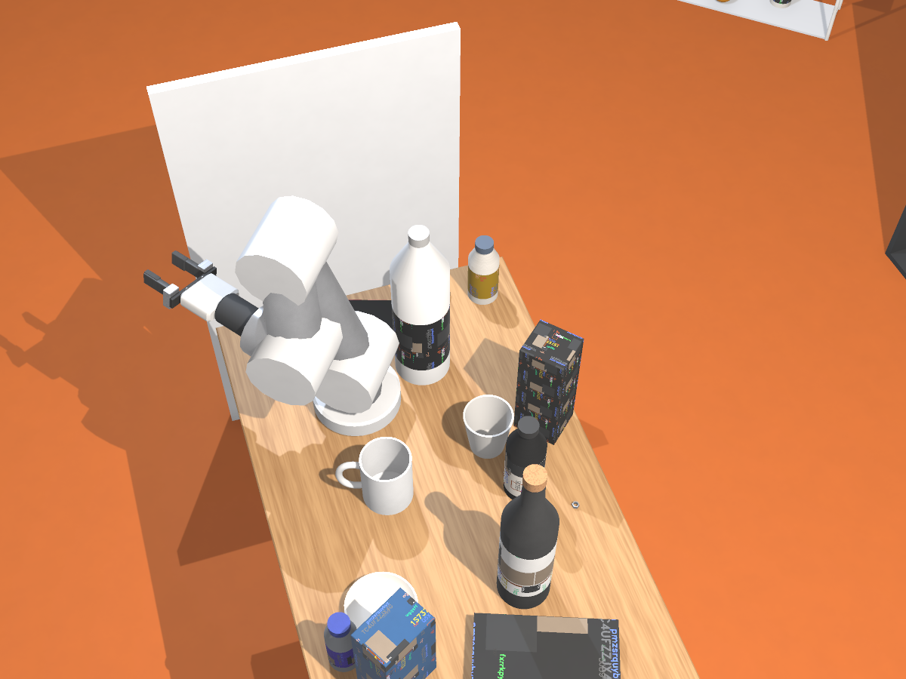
Q1. What is the depth value of the mug at (x=383, y=466), in metres?
A1. About 1.8 m

Q2. Which would the camera see as farther away: the bottle at (x=340, y=642) or the cup at (x=488, y=422)?
A2. The cup

Q3. From the viewpoint of this shot, is the point at (x=549, y=575) under 3.1 m away? Reply YES or NO.
A3. YES

Q4. If I'm looking through this camera, how far away is the point at (x=743, y=451), in metres?
A4. About 2.6 m

Q5. Which lies at the greater depth: the point at (x=334, y=345) or the point at (x=571, y=302)?
A5. The point at (x=571, y=302)

